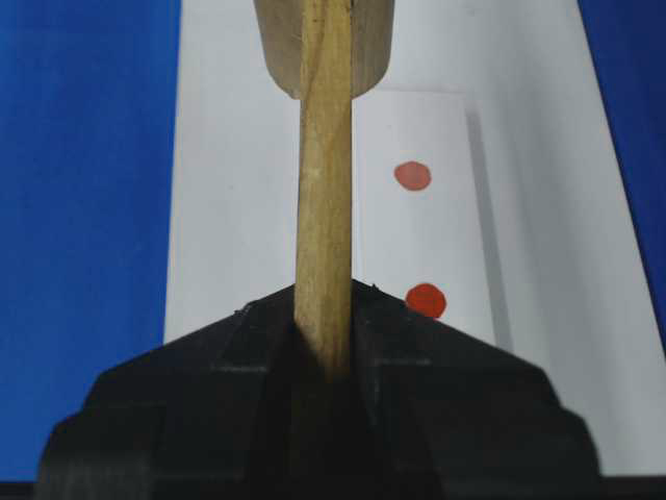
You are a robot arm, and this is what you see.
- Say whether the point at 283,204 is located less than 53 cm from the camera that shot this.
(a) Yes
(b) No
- a
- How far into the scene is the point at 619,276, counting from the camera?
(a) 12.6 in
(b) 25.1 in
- a
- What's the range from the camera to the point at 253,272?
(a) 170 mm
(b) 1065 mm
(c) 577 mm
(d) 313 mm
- d
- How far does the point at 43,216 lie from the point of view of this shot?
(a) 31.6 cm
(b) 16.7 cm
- a
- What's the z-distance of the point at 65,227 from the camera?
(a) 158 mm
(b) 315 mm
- b
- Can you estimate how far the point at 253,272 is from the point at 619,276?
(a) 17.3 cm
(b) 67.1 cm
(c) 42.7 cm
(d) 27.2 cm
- a
